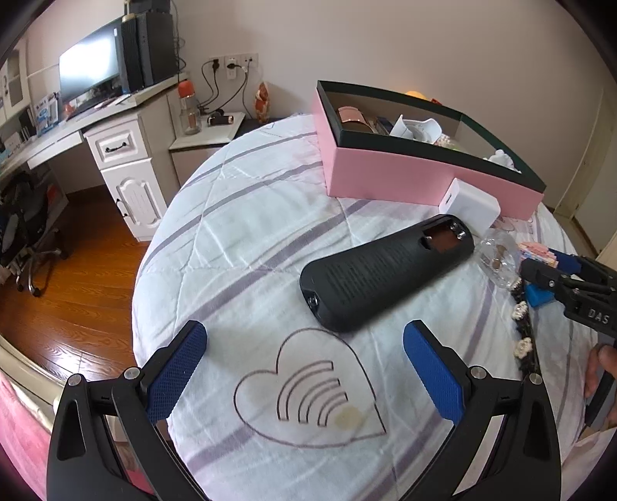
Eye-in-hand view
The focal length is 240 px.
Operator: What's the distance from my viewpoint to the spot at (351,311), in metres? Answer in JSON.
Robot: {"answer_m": 0.115}
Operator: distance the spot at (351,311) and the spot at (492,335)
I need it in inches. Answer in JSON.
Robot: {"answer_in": 4.1}
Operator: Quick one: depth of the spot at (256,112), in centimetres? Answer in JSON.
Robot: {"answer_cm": 104.6}
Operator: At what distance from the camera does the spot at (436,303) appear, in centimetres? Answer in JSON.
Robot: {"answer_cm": 13.1}
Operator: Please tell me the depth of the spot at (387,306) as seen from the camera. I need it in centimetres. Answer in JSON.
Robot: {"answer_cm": 12.2}
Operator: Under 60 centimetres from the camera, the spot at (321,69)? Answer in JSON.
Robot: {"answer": false}
